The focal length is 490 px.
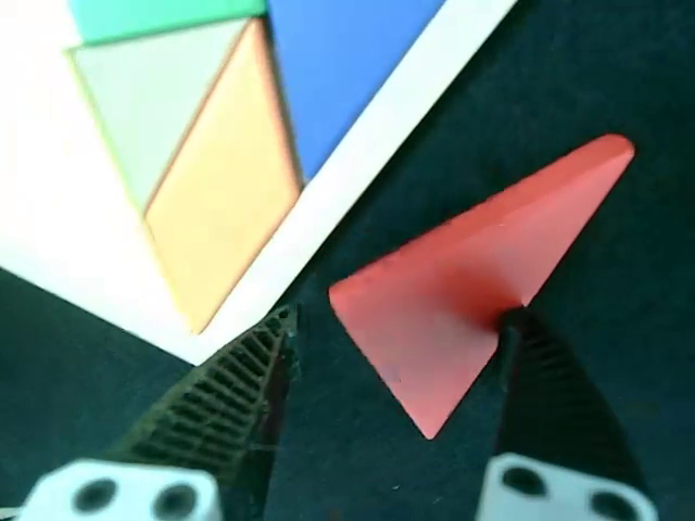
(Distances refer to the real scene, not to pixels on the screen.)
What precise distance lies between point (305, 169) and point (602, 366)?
0.319 ft

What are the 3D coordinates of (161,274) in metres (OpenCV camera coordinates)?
(-0.044, 0.005, 0.122)

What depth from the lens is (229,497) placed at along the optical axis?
0.253 ft

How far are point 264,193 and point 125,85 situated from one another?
3.5 cm

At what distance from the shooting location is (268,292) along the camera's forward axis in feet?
0.406

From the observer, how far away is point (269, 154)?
104 mm

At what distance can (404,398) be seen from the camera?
13.8 centimetres

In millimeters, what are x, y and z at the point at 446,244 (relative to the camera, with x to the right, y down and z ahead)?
(24, -2, 112)

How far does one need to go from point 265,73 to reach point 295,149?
16mm

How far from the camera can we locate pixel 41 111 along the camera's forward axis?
103 mm

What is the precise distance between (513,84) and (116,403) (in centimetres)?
14.0

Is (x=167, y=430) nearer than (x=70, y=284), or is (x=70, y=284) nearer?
(x=167, y=430)

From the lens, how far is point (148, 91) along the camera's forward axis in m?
0.100

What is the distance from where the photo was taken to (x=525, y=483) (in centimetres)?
7.6

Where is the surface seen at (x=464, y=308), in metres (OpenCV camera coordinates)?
(0.031, 0.014, 0.123)

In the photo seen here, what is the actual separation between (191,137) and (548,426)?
8.8 centimetres

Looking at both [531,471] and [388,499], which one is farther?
[388,499]

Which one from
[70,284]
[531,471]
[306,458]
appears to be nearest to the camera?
[531,471]

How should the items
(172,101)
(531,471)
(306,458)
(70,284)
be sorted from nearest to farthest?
(531,471) < (172,101) < (70,284) < (306,458)

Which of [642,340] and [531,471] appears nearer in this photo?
[531,471]

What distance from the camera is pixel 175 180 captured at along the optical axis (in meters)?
0.108

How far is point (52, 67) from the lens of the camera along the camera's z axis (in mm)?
99

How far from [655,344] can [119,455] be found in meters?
0.129
